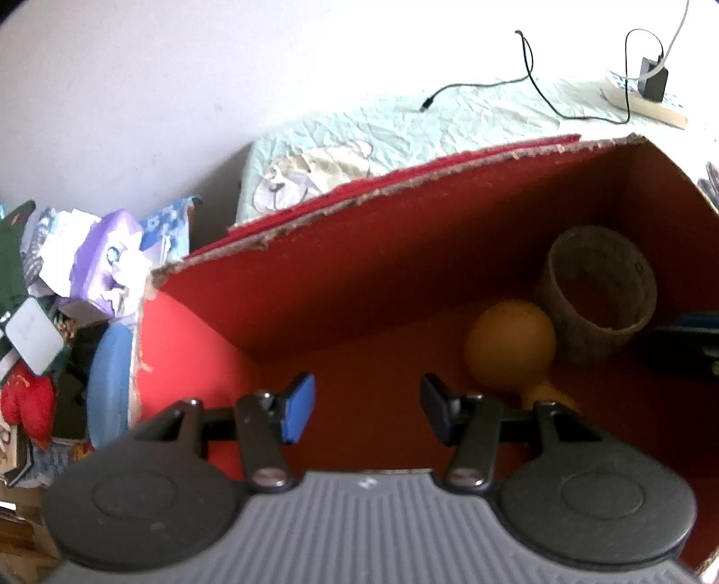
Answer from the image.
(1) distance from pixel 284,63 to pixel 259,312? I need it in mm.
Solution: 401 millimeters
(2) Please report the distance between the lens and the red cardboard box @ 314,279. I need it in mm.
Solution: 176 millimeters
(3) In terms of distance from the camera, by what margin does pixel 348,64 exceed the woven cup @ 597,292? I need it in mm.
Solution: 189 millimeters
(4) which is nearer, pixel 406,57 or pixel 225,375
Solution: Pixel 225,375
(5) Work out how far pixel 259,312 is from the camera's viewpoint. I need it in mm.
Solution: 189 millimeters
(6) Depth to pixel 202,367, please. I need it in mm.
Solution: 168 millimeters
